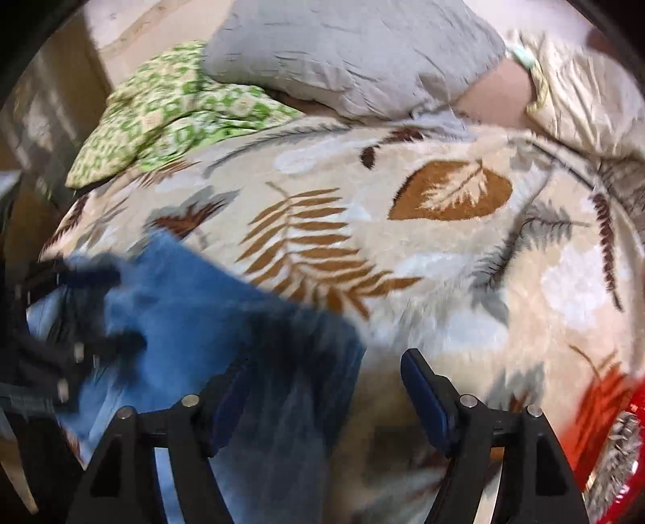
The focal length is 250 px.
- Which is the more faraway one, point (416,145) or point (310,280)?
- It would be point (416,145).
- How far are point (310,280) and point (346,257) from each other?
- Best guess: 35 millimeters.
- How far from the camera would you say point (523,168) is?
- Close to 239 millimeters.
- Checking: how far is point (396,483) from my camera right now?
- The depth is 101 millimeters.
- Tell me the distance between the camera and point (522,225).
- Around 184 millimeters.
- Given point (195,205) and point (346,257), return the one farther from the camera.
- It would be point (195,205).
